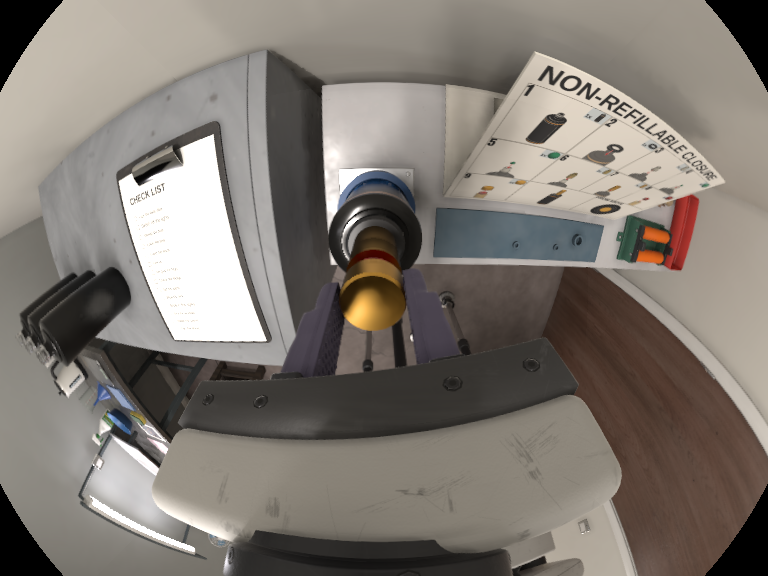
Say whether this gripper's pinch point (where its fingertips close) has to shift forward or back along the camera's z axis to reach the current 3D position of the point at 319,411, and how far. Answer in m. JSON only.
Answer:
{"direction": "back", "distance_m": 0.097}

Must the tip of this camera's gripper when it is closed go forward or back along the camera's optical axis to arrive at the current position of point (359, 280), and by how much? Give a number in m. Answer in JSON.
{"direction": "back", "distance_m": 0.021}

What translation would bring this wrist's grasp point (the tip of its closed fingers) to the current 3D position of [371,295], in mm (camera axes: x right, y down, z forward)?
(0, 2, -17)

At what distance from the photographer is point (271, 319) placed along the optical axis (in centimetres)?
34.8

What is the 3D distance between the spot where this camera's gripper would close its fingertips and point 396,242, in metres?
0.082

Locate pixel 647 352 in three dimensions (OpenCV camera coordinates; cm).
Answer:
(109.7, 26.8, 65.6)

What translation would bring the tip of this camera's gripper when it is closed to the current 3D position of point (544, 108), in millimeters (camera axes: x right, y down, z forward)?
(146, -158, 5)

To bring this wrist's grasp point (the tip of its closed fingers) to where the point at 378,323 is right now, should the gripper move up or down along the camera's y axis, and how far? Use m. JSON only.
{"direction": "down", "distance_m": 0.018}

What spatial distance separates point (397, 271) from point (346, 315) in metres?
0.038

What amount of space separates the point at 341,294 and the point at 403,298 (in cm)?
3.3

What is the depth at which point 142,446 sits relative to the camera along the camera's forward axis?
1118 millimetres

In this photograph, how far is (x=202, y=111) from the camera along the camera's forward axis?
20.7cm

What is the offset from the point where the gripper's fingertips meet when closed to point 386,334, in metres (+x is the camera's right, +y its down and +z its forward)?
(0.021, 0.269, 1.344)

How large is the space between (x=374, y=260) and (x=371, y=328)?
3.8cm

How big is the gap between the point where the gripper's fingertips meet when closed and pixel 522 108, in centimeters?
20.2

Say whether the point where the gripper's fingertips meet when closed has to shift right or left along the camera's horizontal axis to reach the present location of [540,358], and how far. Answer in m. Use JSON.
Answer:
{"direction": "right", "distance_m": 0.046}

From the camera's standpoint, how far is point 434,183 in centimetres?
39.6

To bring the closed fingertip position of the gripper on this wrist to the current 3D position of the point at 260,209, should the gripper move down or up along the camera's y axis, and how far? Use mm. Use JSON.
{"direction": "up", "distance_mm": 94}

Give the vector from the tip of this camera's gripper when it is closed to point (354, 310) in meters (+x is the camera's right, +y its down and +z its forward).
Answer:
(-0.010, 0.011, -0.013)

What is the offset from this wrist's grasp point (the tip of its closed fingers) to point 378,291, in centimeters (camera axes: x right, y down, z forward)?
(0.3, 0.0, -1.8)
